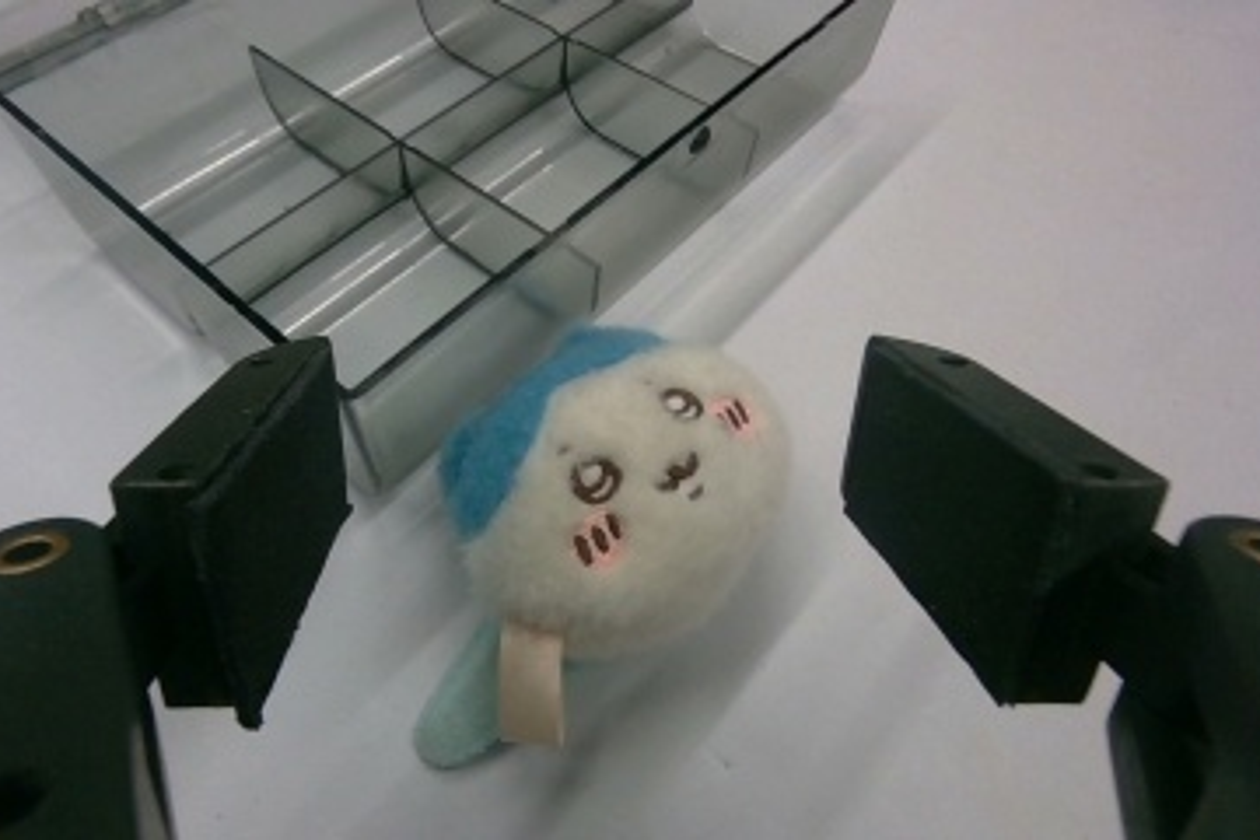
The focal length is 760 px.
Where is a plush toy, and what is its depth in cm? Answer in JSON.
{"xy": [610, 477], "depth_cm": 12.0}
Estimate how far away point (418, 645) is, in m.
0.139
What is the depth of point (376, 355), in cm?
17.2
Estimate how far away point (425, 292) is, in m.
0.182
